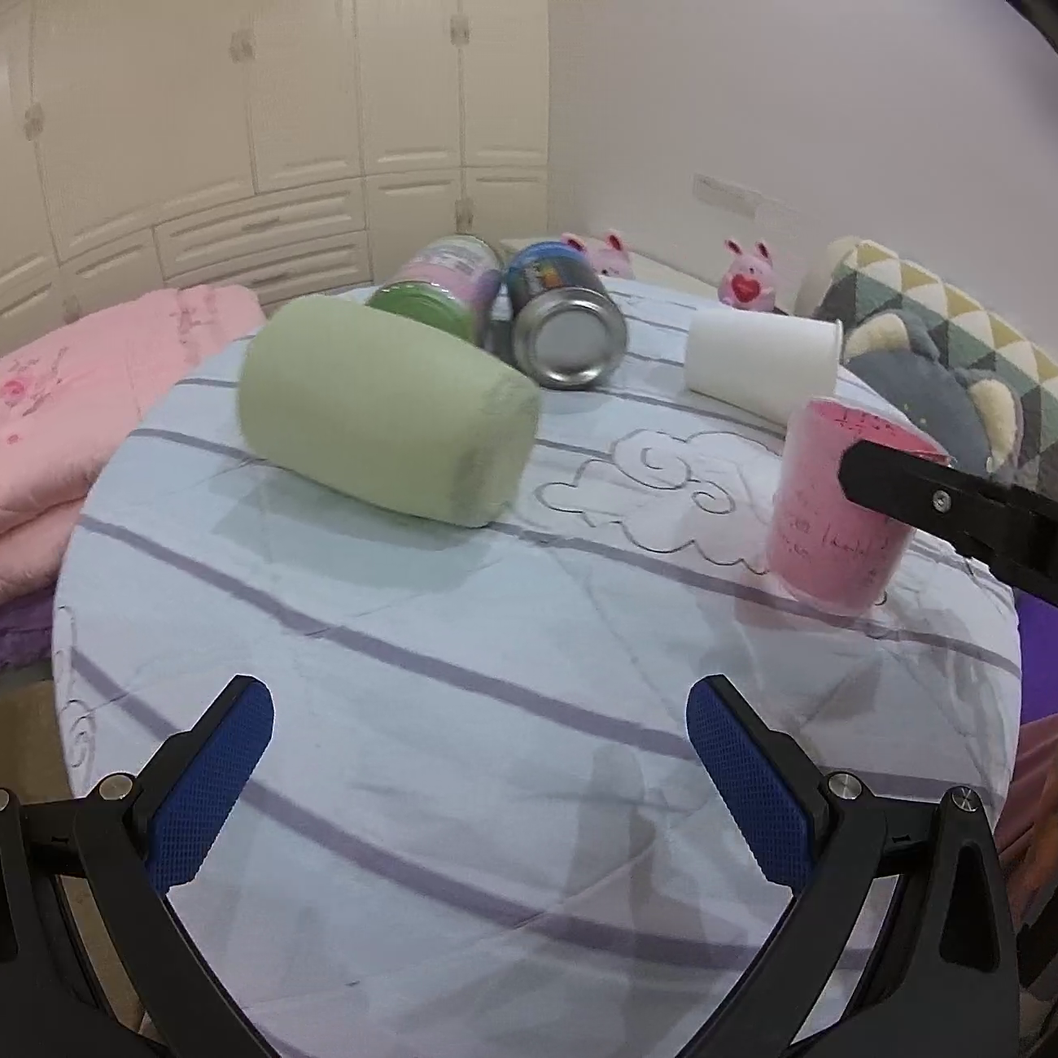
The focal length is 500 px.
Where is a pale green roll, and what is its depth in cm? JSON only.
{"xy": [376, 405], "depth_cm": 16.1}
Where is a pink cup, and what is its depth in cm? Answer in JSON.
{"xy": [833, 553], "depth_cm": 13.2}
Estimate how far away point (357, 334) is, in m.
0.169
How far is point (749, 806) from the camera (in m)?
0.074
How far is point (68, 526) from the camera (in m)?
0.565
